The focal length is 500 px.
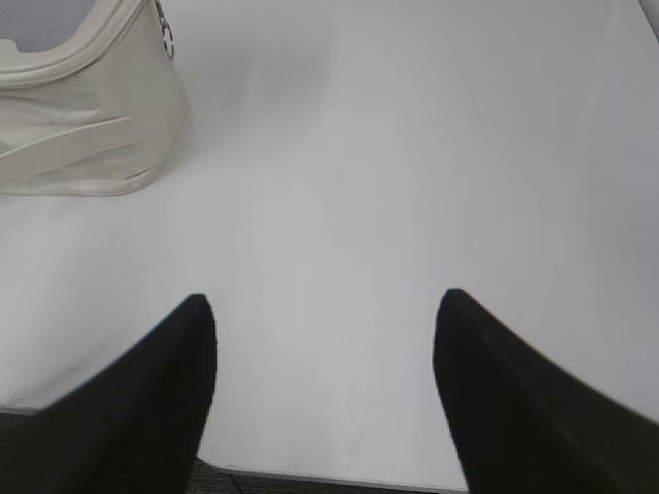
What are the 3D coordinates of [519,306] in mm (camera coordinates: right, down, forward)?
(133, 55, 359)

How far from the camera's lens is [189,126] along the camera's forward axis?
1.561 ft

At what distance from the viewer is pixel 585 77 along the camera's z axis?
0.49 meters

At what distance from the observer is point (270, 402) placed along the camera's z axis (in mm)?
328

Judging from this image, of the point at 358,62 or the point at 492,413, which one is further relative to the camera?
the point at 358,62

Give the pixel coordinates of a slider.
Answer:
(164,36)

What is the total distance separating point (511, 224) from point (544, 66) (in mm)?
203

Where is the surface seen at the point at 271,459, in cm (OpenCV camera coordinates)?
(-3.7, 14.1, 30.9)

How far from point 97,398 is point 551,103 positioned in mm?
485

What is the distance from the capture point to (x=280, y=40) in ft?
1.79

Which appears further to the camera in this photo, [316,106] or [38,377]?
[316,106]

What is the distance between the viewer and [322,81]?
504 millimetres

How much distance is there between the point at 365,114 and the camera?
47.5 centimetres

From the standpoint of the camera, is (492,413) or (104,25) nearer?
(492,413)

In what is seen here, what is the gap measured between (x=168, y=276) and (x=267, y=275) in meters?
0.07

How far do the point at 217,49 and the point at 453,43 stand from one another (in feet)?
0.81

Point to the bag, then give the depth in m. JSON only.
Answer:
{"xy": [82, 113], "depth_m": 0.348}

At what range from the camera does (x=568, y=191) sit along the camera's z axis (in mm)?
414

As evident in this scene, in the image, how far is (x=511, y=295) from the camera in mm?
363
